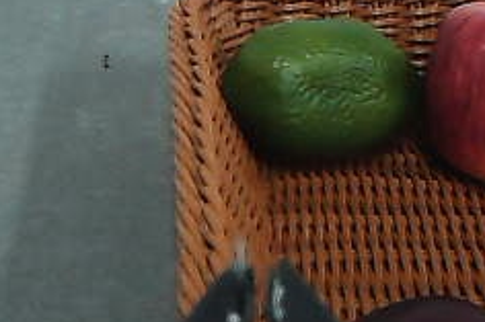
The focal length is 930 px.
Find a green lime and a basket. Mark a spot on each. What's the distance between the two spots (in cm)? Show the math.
Green lime: at (319, 91), depth ~ 35.5 cm
Basket: at (389, 226), depth ~ 35.0 cm
Difference in the image plane ~ 5.7 cm
Depth difference = 35.5 - 35.0 = 0.5 cm
Straight-line distance = sqrt(difference in the image plane**2 + depth difference**2) = sqrt(5.7**2 + 0.5**2) = 5.7 cm
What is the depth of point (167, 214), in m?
0.364
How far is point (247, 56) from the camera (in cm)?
36.2
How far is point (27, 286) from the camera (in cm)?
32.4
